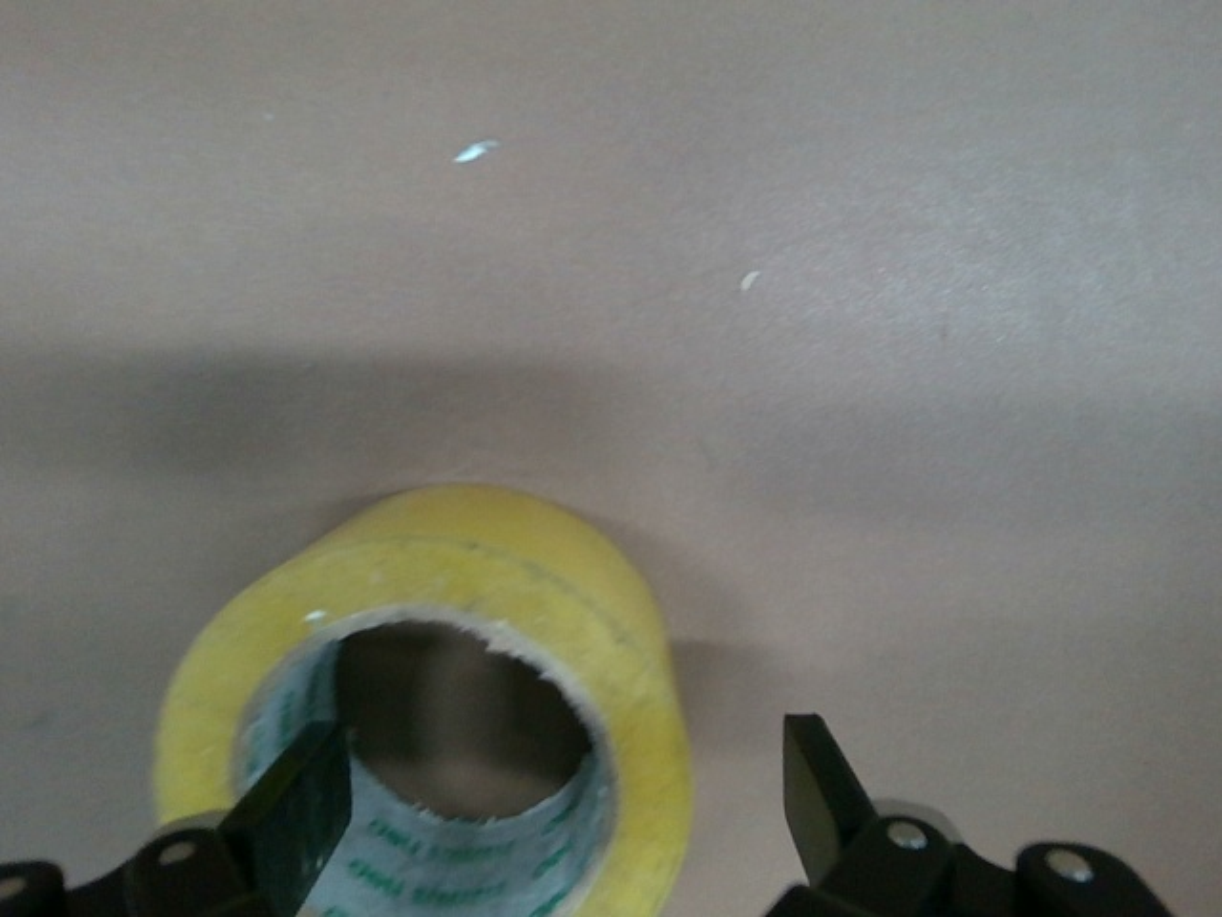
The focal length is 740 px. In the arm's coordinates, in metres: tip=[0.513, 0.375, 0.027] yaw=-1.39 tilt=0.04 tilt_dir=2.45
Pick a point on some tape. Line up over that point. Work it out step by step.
Tape: at (489, 562)
Where the gripper would land: (574, 684)
Offset right in the image ≈ -0.011 m
Offset up in the image ≈ 0.045 m
Image right, in the arm's axes = (cos(yaw), sin(yaw)) = (cos(-1.39), sin(-1.39)) = (0.180, -0.984)
Image up, in the arm's axes = (-sin(yaw), cos(yaw)) = (0.984, 0.180)
Move = offset right * image right + offset up * image up = -0.011 * (0.180, -0.984) + 0.045 * (0.984, 0.180) = (0.042, 0.019) m
Target = tip + move = (0.513, 0.375) + (0.042, 0.019) = (0.555, 0.394) m
Length of the move = sqrt(0.042^2 + 0.019^2) = 0.046 m
Lined up already (within 0.02 m)? 0.046 >= 0.02, so no
